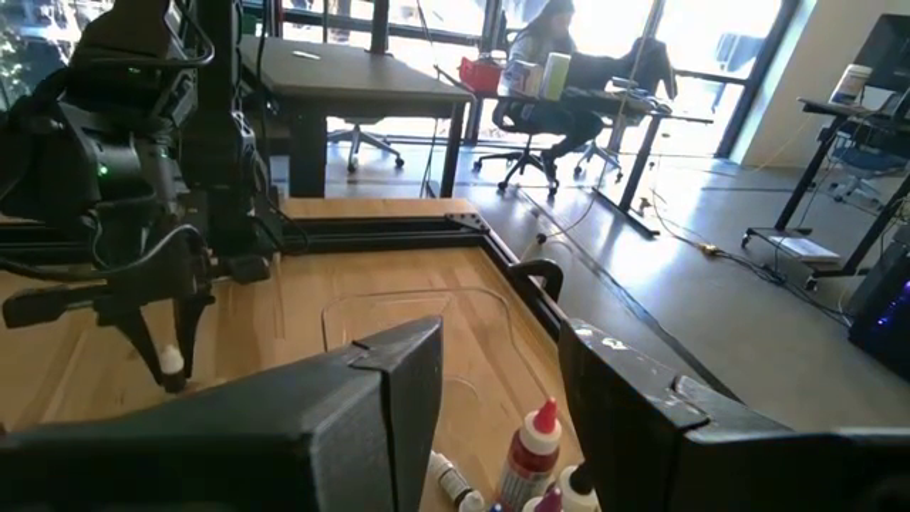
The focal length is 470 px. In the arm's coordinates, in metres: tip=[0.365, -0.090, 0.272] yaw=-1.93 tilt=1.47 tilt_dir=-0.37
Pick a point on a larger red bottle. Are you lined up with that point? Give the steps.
Larger red bottle: pixel (532, 455)
Going straight down, the gripper lands: below the image
Error right in the image ≈ 0.056 m
Error up in the image ≈ 0.116 m
Image right, in the arm's axes = (cos(yaw), sin(yaw)) = (cos(-1.93), sin(-1.93)) = (-0.352, -0.936)
Image up, in the arm's axes = (-sin(yaw), cos(yaw)) = (0.936, -0.352)
Move = error right · image right + error up · image up = 0.056 · (-0.352, -0.936) + 0.116 · (0.936, -0.352) = (0.089, -0.093) m
Target = tip + move = (0.365, -0.090) + (0.089, -0.093) = (0.454, -0.183) m
Distance to move = √(0.089² + (-0.093)²) = 0.129 m
Lined up (within 0.02 m)? 0.129 ≥ 0.02, so no
